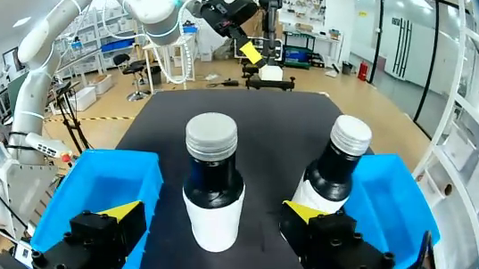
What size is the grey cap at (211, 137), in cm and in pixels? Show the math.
True size ≈ 3.7 cm
Endpoints: (185, 137), (236, 137)
Size in pixels = 236 − 185 = 51 px
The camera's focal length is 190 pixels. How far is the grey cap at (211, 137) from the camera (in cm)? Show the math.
Distance from the camera = focal length × true size / size in pixels = 190 × 3.7 / 51 = 13.8 cm
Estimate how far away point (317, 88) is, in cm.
263.8
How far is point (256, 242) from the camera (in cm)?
24.7
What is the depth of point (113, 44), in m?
3.308
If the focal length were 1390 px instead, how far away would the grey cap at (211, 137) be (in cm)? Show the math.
Distance from the camera = focal length × true size / size in pixels = 1390 × 3.7 / 51 = 100.8 cm
